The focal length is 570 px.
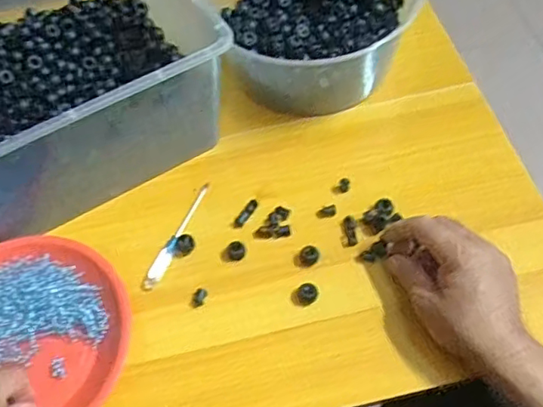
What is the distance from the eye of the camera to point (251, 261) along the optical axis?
52.4 centimetres

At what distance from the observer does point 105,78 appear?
0.626 m

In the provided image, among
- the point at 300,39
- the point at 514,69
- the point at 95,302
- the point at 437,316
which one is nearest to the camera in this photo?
the point at 437,316

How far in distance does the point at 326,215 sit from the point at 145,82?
0.208 m

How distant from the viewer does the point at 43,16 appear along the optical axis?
649 millimetres

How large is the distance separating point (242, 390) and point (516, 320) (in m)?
0.226

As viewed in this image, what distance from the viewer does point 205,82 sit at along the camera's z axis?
1.697 feet

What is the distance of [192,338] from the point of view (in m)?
0.491

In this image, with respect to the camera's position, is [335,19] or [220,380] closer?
[220,380]

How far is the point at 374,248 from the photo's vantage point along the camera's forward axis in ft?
1.700

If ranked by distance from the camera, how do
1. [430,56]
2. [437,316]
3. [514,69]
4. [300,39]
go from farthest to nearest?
[514,69], [430,56], [300,39], [437,316]

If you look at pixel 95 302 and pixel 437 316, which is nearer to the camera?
pixel 437 316

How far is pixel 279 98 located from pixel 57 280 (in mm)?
293

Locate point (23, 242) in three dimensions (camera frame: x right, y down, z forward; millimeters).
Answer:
(-231, 36, 525)

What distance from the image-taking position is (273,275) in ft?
1.681

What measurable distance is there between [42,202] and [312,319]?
0.927 ft

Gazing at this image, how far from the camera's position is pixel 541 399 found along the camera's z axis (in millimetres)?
398

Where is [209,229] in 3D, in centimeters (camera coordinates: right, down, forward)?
(-6.0, 2.6, 54.5)

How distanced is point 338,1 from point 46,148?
1.125 feet

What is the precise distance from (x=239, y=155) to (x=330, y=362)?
0.240m

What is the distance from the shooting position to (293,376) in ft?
1.556

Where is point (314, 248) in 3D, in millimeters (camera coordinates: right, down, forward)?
(39, 41, 517)

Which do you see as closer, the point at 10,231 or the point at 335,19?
the point at 10,231
